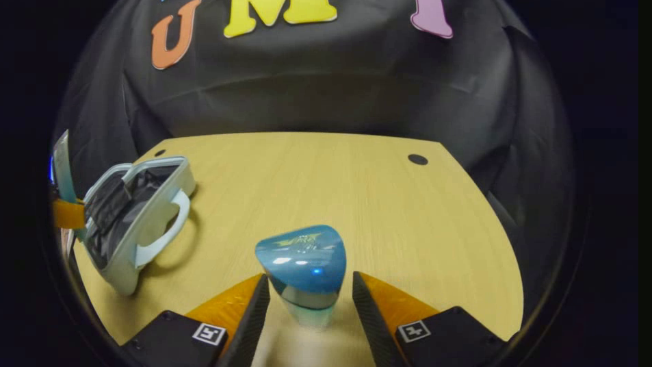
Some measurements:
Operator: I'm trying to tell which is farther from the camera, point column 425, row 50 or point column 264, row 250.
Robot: point column 425, row 50
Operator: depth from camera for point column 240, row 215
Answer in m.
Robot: 0.333 meters
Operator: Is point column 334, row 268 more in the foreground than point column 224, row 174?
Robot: yep
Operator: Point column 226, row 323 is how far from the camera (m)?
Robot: 0.075 meters
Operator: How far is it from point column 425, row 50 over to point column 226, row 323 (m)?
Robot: 0.706 meters
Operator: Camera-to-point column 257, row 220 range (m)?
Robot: 0.323 meters
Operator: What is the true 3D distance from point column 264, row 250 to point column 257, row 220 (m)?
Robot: 0.239 meters
